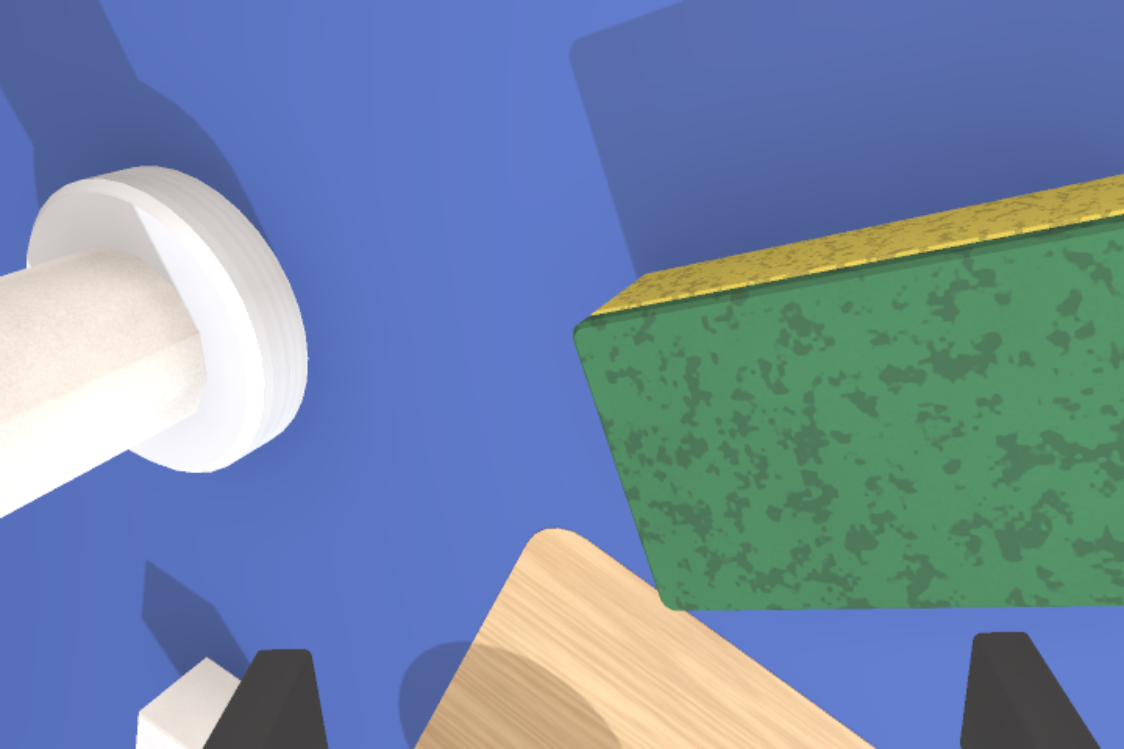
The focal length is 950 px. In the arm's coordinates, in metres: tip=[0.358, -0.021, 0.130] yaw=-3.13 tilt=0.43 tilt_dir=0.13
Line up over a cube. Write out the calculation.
Cube: pixel (186, 709)
Where the gripper would land: (780, 467)
Error right in the image: about -0.216 m
Error up in the image: about -0.153 m
Image right, in the arm's axes = (cos(yaw), sin(yaw)) = (cos(-3.13), sin(-3.13)) = (-1.000, -0.012)
Image up, in the arm's axes = (-sin(yaw), cos(yaw)) = (0.012, -1.000)
Move = error right * image right + error up * image up = -0.216 * (-1.000, -0.012) + (-0.153) * (0.012, -1.000) = (0.214, 0.156) m
New position = tip + move = (0.358, -0.021) + (0.214, 0.156) = (0.572, 0.135) m
Distance to move = sqrt(0.214^2 + 0.156^2) = 0.265 m
Lined up to begin with (within 0.02 m)? 0.265 >= 0.02, so no
